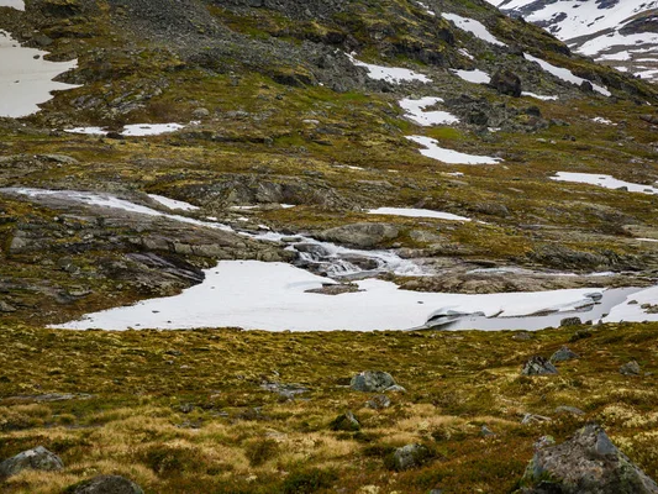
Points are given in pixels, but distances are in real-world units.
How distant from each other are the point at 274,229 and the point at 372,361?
121ft

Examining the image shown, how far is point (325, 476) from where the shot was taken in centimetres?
1356

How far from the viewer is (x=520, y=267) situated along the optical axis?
5764cm

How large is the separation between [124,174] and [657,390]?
77.0 meters

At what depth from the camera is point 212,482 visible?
13.6m

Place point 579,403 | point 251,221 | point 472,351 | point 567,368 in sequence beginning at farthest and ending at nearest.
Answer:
point 251,221 → point 472,351 → point 567,368 → point 579,403

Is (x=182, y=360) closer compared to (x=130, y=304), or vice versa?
(x=182, y=360)

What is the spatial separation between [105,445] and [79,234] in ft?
137

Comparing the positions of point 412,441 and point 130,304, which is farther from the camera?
point 130,304

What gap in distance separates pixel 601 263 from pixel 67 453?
64.2 meters

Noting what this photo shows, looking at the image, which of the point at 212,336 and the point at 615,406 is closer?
the point at 615,406

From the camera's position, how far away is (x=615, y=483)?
9.23 metres

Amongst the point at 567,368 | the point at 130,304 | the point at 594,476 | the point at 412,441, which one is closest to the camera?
the point at 594,476

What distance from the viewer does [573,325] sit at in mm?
39203

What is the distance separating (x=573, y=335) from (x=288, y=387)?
22544 mm

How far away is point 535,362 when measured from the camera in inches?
1036

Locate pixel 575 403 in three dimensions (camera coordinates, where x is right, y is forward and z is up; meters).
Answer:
(10.59, 19.40, -6.70)

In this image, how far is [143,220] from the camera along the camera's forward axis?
192 ft

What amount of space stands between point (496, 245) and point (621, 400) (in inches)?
1843

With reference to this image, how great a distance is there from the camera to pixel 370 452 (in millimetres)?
15612

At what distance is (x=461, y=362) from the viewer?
1272 inches

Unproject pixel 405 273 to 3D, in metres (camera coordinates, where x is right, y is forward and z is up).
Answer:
(9.48, 56.16, -3.28)

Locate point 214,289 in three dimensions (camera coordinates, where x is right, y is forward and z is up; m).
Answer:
(-11.96, 47.52, -4.44)
